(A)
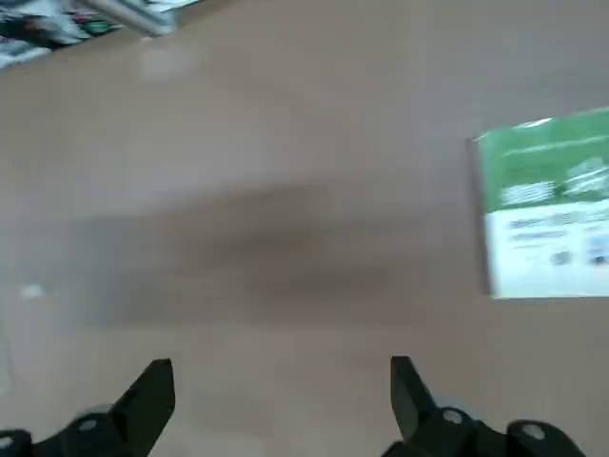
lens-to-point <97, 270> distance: 33.4 in
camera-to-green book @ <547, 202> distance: 19.2 in
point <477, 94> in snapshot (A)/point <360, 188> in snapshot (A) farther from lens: Point <360, 188> in snapshot (A)
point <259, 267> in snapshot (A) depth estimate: 27.7 in
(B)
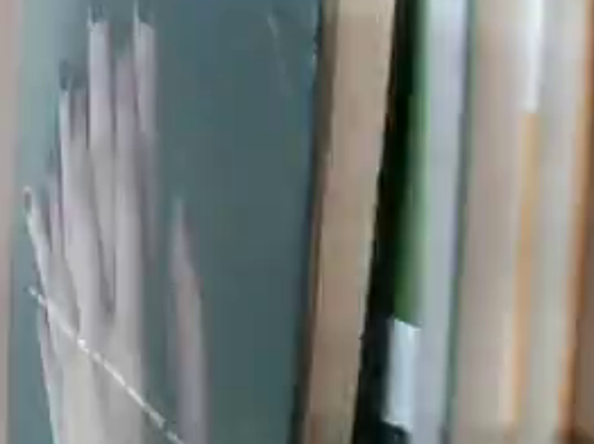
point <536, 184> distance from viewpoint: 6.4 in
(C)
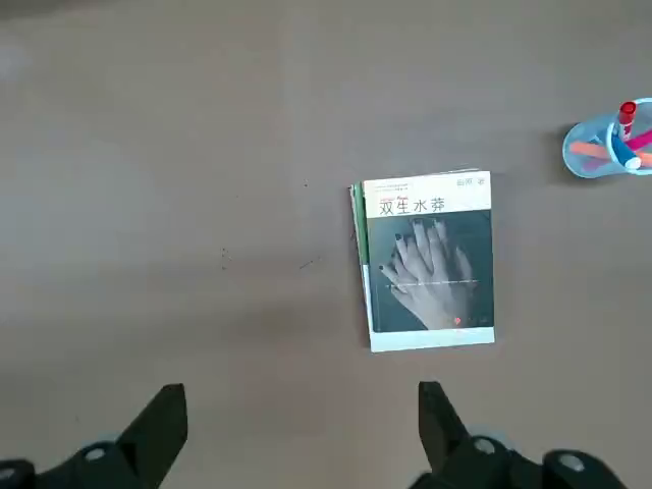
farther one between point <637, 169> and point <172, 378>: Point <172, 378>
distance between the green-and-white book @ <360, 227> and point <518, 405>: 14.5 in
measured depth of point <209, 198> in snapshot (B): 6.3 in
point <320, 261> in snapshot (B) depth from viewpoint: 5.4 in
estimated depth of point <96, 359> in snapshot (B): 8.5 in
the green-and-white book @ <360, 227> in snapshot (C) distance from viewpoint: 21.5 in
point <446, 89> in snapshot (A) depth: 21.6 in
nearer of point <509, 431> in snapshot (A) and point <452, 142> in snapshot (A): Point <509, 431> in snapshot (A)
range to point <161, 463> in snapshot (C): 4.8 in
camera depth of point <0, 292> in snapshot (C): 23.9 in
